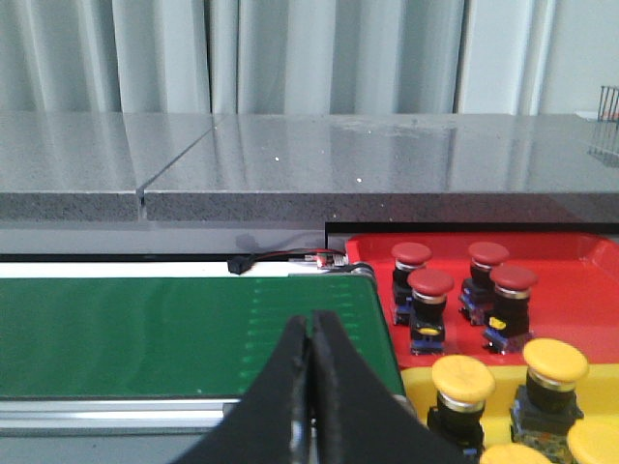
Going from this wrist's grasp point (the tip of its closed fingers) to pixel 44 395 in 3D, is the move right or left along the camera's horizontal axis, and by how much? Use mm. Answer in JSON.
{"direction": "left", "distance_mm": 162}

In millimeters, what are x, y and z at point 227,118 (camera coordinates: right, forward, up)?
(-193, 1075, 235)

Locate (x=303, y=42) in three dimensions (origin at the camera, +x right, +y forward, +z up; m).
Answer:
(-0.023, 1.124, 0.425)

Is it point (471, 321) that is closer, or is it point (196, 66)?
point (471, 321)

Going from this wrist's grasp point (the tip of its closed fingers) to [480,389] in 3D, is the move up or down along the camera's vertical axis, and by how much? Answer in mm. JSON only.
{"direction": "down", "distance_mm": 65}

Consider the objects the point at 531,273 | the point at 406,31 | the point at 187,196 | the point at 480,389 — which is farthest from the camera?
the point at 406,31

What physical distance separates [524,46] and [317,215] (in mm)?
772

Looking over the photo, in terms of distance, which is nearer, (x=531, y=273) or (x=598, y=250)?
(x=531, y=273)

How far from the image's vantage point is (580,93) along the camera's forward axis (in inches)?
43.66

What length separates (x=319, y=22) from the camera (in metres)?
1.094

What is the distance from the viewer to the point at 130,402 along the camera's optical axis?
0.933 feet

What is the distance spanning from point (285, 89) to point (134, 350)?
0.944 meters

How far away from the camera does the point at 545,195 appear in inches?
22.21

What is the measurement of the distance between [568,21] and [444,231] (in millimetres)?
752

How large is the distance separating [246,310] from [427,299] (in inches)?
5.92

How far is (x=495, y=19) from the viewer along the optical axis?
1054mm

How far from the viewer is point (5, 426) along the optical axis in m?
0.288

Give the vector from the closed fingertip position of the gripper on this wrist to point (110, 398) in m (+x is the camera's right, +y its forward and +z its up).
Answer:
(-0.122, 0.169, -0.074)

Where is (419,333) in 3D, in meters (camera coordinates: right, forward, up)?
(0.091, 0.407, -0.095)

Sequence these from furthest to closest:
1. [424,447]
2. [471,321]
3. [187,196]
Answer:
[187,196], [471,321], [424,447]

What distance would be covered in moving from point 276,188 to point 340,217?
8.8 cm

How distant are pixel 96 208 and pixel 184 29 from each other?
2.137 feet

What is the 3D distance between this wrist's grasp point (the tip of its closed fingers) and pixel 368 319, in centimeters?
25.1

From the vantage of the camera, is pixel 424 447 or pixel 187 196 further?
pixel 187 196

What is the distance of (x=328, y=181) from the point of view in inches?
23.99

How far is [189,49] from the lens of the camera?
108.8 cm

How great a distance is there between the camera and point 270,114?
1189 mm
